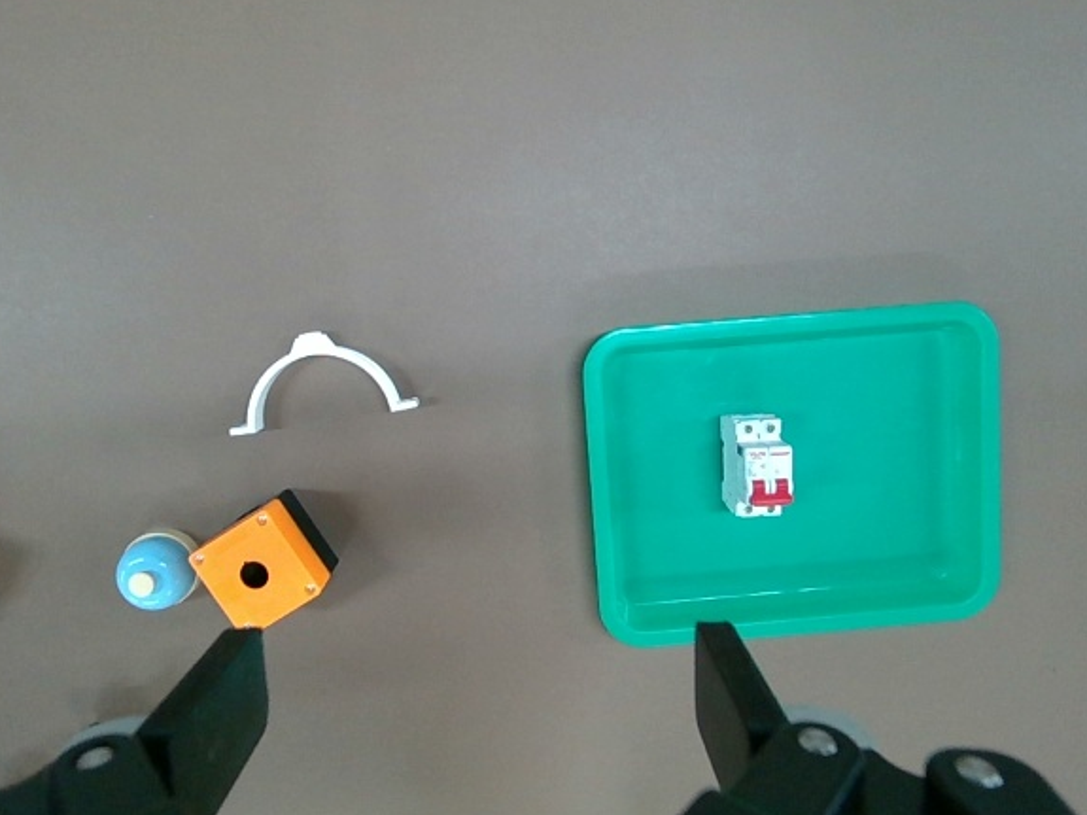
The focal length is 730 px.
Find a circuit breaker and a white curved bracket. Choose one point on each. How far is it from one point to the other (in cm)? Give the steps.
Circuit breaker: pixel (757, 481), depth ≈ 54.0 cm
White curved bracket: pixel (310, 345), depth ≈ 57.7 cm
Difference in the image plane ≈ 35.6 cm
Depth difference = 57.7 - 54.0 = 3.7 cm
Straight-line distance = √(difference in the image plane² + depth difference²) = √(35.6² + 3.7²) = 35.8 cm
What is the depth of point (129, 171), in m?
0.57
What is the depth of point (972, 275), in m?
0.59
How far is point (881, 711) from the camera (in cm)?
63.4
